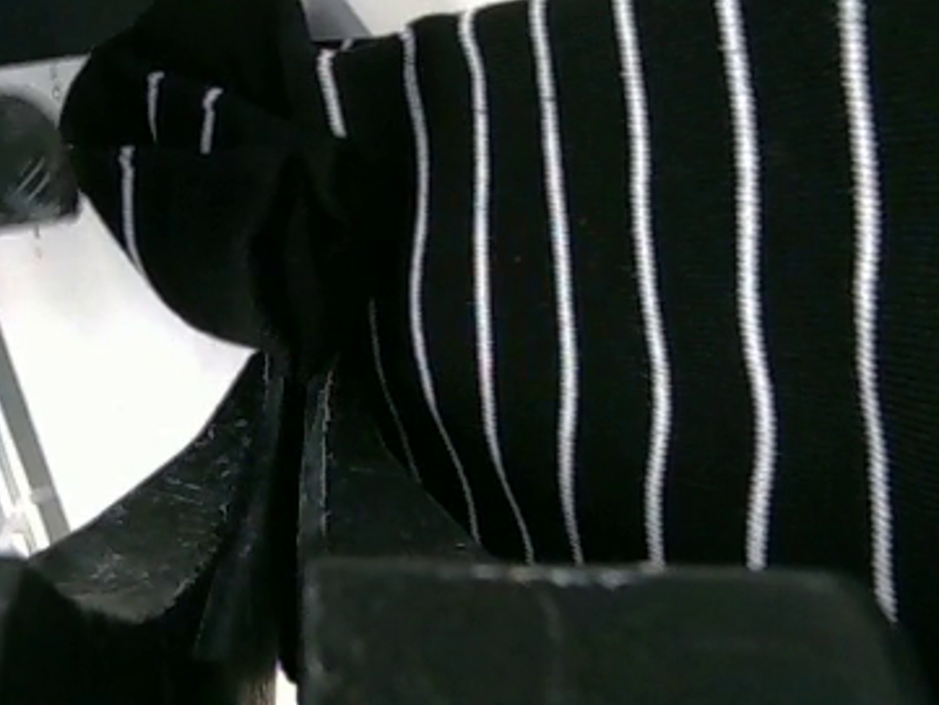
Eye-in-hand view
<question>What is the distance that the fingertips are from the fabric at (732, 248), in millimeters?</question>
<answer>70 mm</answer>
